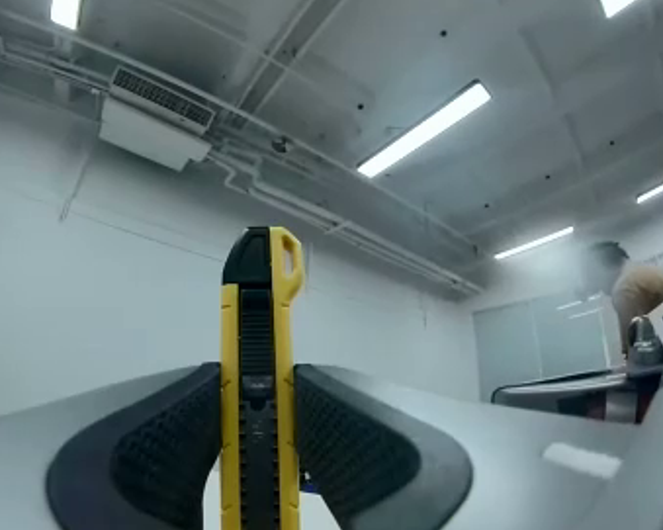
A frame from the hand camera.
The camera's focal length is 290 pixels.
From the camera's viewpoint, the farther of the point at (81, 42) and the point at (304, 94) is the point at (304, 94).
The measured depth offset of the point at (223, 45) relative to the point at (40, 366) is 69 cm.
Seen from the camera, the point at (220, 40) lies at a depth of 277 cm.
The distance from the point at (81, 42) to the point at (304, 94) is 290 cm.
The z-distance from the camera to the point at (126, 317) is 293 cm.
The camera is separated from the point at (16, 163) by 233 cm.
